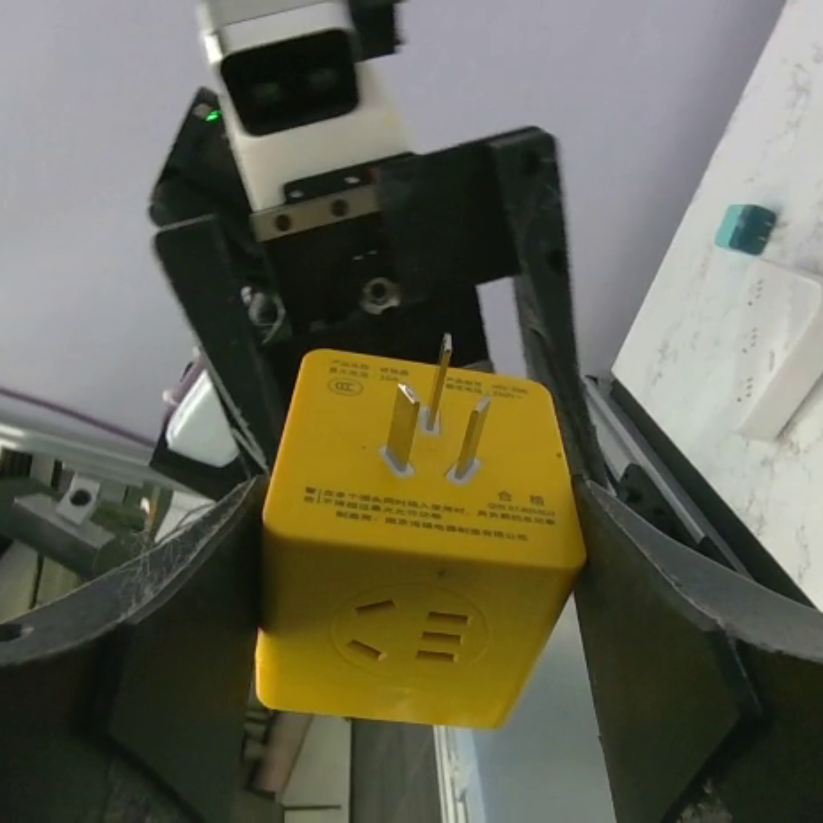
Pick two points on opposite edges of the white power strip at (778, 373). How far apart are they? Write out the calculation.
True size ≈ 12.9 cm
Opposite edges: (757, 438), (811, 274)
Size in pixels = sqrt((811 - 757)^2 + (438 - 274)^2) = 173 px
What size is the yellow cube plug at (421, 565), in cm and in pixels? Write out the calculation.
True size ≈ 7.9 cm
Opposite edges: (411, 720), (435, 367)
Size in pixels = sqrt((435 - 411)^2 + (720 - 367)^2) = 354 px
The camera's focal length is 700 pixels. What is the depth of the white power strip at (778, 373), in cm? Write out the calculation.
Depth = focal length * true size / size in pixels = 700 * 12.9 / 173 = 52.2 cm
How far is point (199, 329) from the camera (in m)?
0.216
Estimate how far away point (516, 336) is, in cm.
89.0
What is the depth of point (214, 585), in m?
0.104
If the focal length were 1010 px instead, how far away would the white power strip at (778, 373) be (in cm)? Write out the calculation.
Depth = focal length * true size / size in pixels = 1010 * 12.9 / 173 = 75.3 cm
